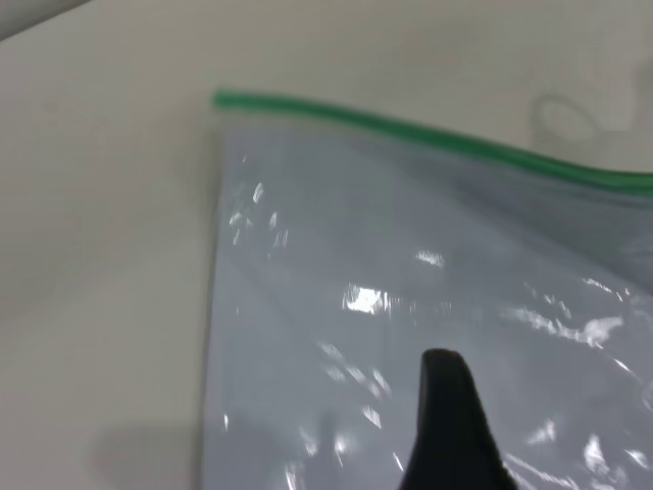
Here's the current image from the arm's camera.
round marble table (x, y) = round marble table not visible
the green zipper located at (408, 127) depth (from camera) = 437 millimetres
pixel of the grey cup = not in view
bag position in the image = (337, 256)
